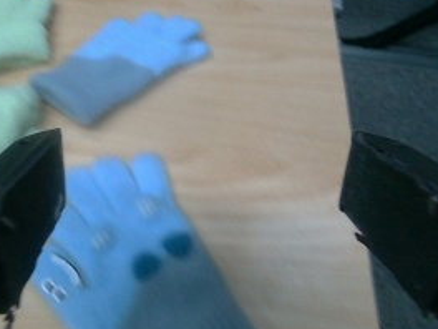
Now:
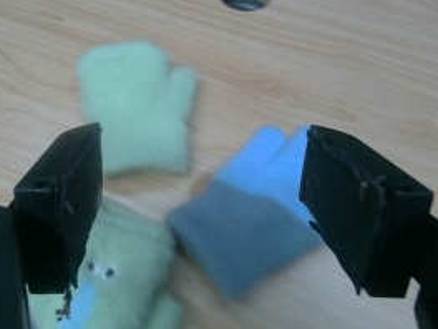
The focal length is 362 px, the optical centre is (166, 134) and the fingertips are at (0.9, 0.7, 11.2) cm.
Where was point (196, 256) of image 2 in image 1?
[59, 104]
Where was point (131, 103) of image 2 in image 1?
out of view
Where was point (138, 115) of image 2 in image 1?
[0, 25]
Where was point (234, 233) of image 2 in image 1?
[89, 82]
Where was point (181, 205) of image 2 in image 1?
[43, 72]
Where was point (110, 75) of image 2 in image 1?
out of view
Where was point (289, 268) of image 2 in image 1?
[139, 99]
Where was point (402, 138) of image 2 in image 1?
[218, 9]
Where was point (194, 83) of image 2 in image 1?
[51, 1]
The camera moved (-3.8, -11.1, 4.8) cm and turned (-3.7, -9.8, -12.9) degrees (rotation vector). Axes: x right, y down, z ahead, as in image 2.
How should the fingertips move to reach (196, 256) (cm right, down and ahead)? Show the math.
Match in image 1: (59, 104)
Lens distortion: small
Corrected for the turn = (59, 104) rotated by (3.7, 9.8, 12.9) degrees = (134, 66)
Parallax in y = 66 - 256 = -190 px
Pixels from centre = 66 - 134 = -68 px
Depth = (focal length · move down - pixels from centre · move ahead) / parallax = (362 · (-11.1) - (-68) · 4.8) / (-190) = (-4018.2 - (-326.4)) / (-190) = -3691.8 / (-190) = 19.4 cm
Right of the camera = (x - centre x) · depth / focal length = (196 - 166) · 19.4 / 362 = 1.6 cm
Down from the camera = (y - centre y) · depth / focal length = (256 - 134) · 19.4 / 362 = 6.5 cm
From the fingertips = (right, down, depth) - fingertips = (1.6, 6.5, 19.4) - (0.9, 0.7, 11.2) = (0.7, 5.8, 8.2) cm
Between the fingers? no
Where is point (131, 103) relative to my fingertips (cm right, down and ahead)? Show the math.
Match in image 1: out of view, so can't triangulate
Estimated depth ≈ 24.5 cm
Right of the camera = (x - centre x) · depth / focal length = (131 - 166) · 24.5 / 362 = -2.4 cm
Down from the camera = (y - centre y) · depth / focal length = (103 - 134) · 24.5 / 362 = -2.1 cm
From the fingertips = (right, down, depth) - fingertips = (-2.4, -2.1, 24.5) - (0.9, 0.7, 11.2) = (-3.3, -2.8, 13.3) cm
Between the fingers? no
